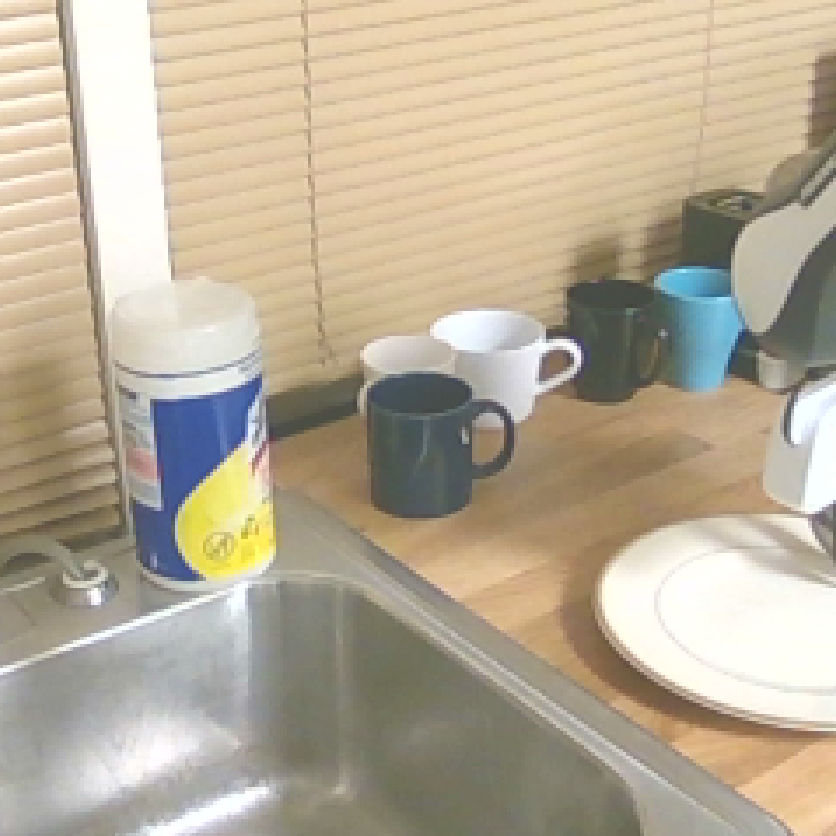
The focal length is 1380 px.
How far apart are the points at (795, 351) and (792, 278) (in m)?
0.04
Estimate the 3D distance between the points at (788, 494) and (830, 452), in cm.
3.6
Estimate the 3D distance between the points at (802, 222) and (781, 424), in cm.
18.5
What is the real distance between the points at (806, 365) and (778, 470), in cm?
13.1
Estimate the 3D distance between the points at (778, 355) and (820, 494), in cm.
14.4
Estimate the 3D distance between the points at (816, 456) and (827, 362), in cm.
11.1
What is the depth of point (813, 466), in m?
0.84
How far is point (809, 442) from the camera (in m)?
0.84
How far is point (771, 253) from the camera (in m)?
0.73
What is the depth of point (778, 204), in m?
0.73
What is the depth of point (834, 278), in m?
0.70
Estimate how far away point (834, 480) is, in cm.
85.8
